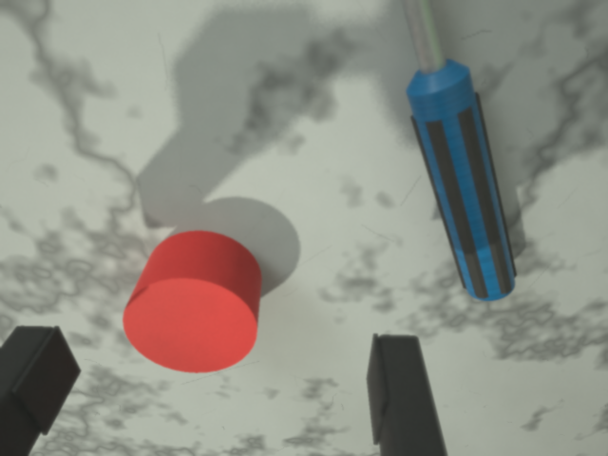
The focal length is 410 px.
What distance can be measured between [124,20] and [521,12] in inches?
3.79

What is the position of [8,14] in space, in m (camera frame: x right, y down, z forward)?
(-0.070, -0.051, 0.099)

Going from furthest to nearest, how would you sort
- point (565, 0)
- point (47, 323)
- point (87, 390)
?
point (87, 390), point (47, 323), point (565, 0)

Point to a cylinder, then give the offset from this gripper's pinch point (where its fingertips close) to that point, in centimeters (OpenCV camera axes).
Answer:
[196, 303], offset (-1.0, -1.0, 1.4)

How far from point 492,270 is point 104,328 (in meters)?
0.137

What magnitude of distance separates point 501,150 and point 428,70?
0.039 metres

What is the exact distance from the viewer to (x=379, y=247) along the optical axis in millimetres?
138

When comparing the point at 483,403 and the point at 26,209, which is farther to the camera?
the point at 483,403

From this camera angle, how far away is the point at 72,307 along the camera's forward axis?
148mm

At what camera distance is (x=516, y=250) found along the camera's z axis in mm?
140

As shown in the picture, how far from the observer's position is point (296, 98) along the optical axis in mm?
111

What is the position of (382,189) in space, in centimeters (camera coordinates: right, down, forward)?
(2.4, -1.2, 12.6)

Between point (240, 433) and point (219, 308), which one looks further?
point (240, 433)

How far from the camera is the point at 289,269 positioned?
142mm

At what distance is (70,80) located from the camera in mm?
107

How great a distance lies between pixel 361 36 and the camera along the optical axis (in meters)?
0.103

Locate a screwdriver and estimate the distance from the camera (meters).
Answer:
(458, 161), 0.105 meters

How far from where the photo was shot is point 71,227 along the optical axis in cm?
13.1

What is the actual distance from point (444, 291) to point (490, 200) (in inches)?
1.90
